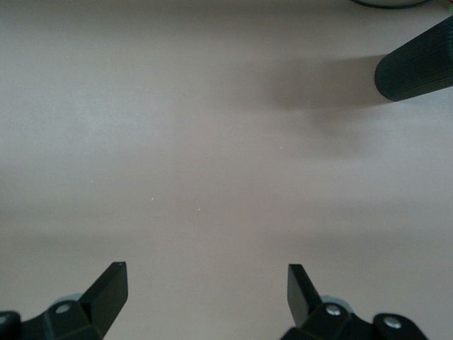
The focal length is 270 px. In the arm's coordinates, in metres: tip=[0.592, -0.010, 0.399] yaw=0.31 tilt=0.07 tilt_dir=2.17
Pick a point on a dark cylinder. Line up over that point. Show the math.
Dark cylinder: pixel (417, 69)
Going straight down, the gripper lands at: (225, 190)
Gap right in the image ≈ 0.299 m
Gap up in the image ≈ 0.200 m
Image right, in the arm's axes = (cos(yaw), sin(yaw)) = (cos(0.31), sin(0.31)) = (0.952, 0.305)
Image up, in the arm's axes = (-sin(yaw), cos(yaw)) = (-0.305, 0.952)
Move = gap right * image right + gap up * image up = 0.299 * (0.952, 0.305) + 0.200 * (-0.305, 0.952) = (0.224, 0.282) m
New position = tip + move = (0.592, -0.010) + (0.224, 0.282) = (0.816, 0.272) m
Distance to move = sqrt(0.224^2 + 0.282^2) = 0.360 m
Lined up to begin with (within 0.02 m)? 0.360 >= 0.02, so no
